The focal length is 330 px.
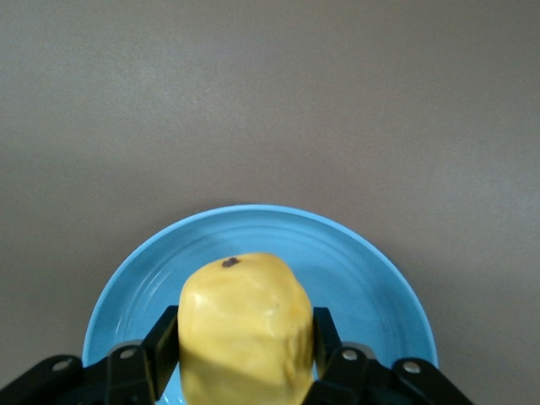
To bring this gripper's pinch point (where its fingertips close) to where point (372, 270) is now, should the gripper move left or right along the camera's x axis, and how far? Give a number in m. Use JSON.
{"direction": "right", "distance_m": 0.067}

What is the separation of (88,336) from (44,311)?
5.2 centimetres

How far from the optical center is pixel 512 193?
0.641 feet

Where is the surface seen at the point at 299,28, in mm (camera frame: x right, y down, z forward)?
(17, -105, 194)

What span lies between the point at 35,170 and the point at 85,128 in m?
0.042

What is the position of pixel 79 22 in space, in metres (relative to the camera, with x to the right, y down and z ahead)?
(-0.118, -0.111, 0.198)

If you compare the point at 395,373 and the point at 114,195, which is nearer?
the point at 395,373

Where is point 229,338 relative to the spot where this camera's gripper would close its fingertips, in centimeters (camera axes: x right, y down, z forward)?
(-0.6, -0.8, -3.9)

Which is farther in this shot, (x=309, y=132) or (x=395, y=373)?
(x=309, y=132)

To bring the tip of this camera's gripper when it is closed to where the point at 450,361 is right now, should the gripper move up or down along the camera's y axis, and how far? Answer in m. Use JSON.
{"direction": "down", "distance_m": 0.038}

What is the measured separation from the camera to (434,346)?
0.174 meters

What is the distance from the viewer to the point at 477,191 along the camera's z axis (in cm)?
19.6

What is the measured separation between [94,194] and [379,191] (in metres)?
0.176

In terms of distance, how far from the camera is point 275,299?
0.129 m

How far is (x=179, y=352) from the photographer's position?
148mm

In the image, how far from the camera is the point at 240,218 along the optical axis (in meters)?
0.183

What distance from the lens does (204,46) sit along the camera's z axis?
0.645 ft

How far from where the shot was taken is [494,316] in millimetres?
199

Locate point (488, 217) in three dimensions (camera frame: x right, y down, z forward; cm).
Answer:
(13.1, 0.8, 19.7)

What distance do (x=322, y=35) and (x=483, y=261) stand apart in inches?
6.61

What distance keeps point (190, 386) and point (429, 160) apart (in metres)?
0.175

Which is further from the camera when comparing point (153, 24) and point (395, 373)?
point (153, 24)

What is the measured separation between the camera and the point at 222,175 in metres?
0.200

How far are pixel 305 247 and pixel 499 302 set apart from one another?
12.5 centimetres

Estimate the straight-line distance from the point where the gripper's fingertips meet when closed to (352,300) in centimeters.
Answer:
6.5
